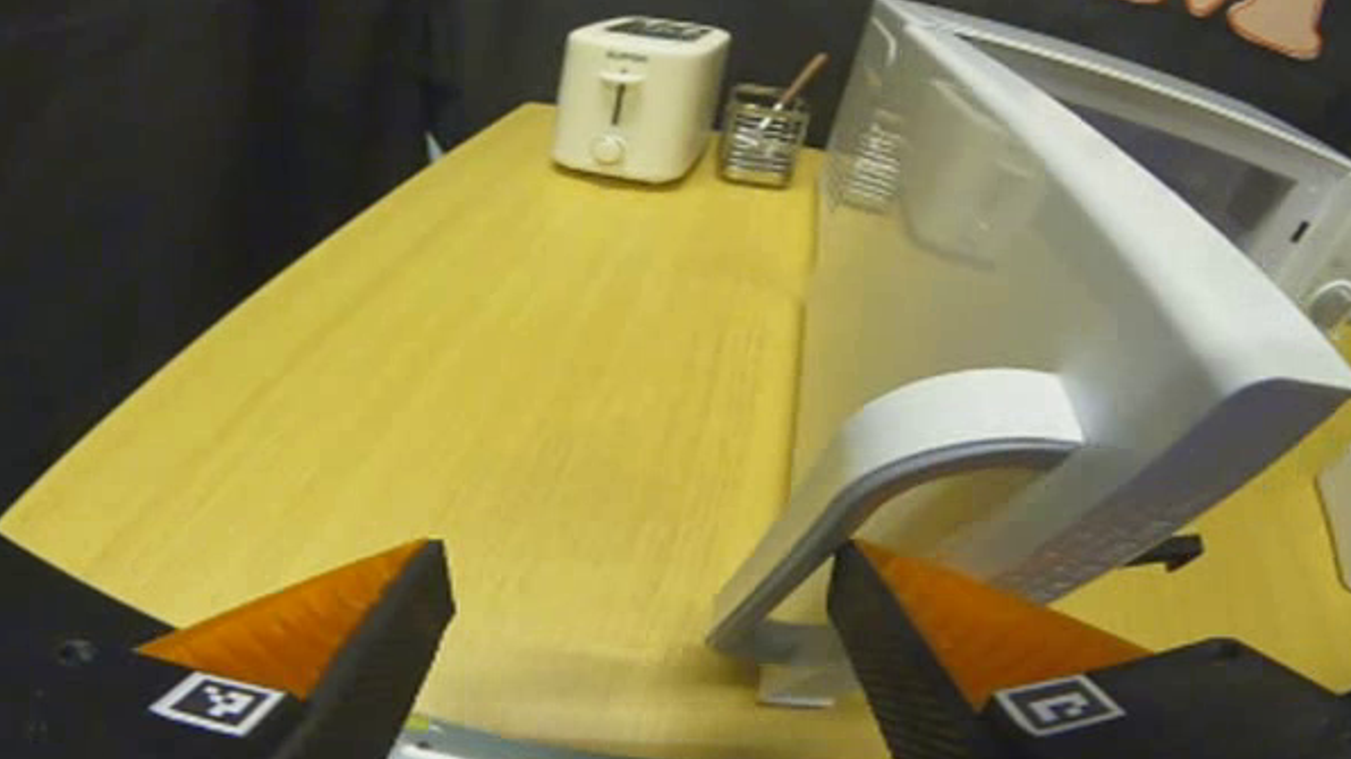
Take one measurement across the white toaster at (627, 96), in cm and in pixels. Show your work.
True span ≈ 14.4 cm
Edges: (559, 83), (714, 114)
Apparent span = √((714 - 559)² + (114 - 83)²) = 158 px
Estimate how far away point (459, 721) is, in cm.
21.0
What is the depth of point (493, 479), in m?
0.323
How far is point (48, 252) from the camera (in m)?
0.445
